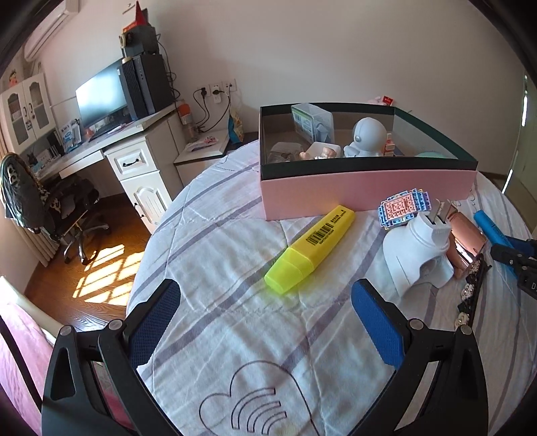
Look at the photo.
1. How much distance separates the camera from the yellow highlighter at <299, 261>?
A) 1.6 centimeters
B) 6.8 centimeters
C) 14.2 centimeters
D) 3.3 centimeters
C
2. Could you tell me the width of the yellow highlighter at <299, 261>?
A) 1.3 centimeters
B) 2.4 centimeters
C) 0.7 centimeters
B
